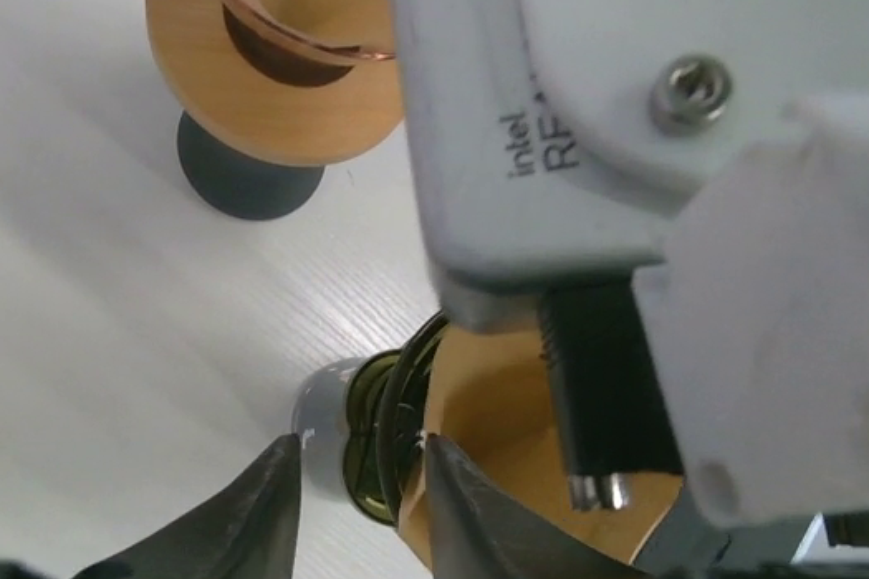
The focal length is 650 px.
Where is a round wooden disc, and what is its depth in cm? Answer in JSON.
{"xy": [295, 126], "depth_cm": 26.8}
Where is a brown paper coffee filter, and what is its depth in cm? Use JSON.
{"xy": [487, 396], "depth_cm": 20.5}
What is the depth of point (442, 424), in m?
0.198
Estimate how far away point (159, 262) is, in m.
0.381
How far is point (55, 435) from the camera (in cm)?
35.6
